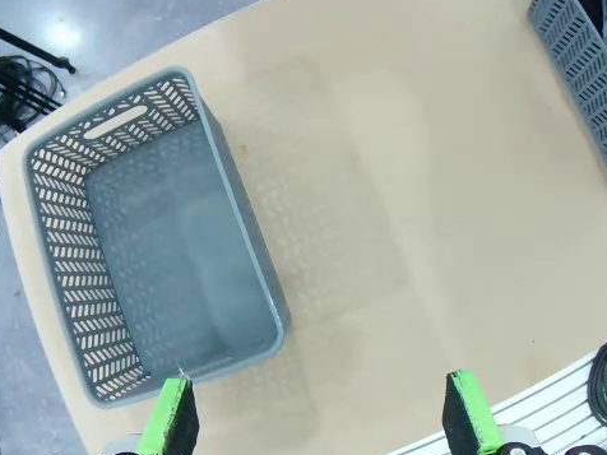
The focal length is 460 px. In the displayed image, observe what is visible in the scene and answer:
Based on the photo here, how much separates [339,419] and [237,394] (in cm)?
12.6

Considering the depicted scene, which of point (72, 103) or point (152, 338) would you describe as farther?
point (72, 103)

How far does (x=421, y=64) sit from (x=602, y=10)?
0.239 m

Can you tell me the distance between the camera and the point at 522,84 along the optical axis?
0.524m

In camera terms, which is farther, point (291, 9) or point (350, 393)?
point (291, 9)

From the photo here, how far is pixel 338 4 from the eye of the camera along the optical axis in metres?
0.562

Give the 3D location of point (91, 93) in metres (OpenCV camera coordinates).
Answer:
(-0.301, -0.191, 0.590)

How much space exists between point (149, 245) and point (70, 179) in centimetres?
13.8

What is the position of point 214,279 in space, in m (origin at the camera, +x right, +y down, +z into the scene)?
(-0.106, 0.062, 0.540)

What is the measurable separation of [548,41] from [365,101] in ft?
0.860

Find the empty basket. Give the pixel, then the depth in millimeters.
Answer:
[146, 250], 554 millimeters

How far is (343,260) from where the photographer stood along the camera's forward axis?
1.733 feet

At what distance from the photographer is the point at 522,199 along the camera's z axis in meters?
0.511

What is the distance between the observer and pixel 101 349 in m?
0.473

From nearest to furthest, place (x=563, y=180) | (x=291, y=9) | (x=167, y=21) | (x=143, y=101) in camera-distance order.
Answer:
(x=143, y=101) → (x=563, y=180) → (x=291, y=9) → (x=167, y=21)

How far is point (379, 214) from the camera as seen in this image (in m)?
0.529

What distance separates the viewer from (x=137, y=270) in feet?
1.812

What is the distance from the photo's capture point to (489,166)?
51.9 cm
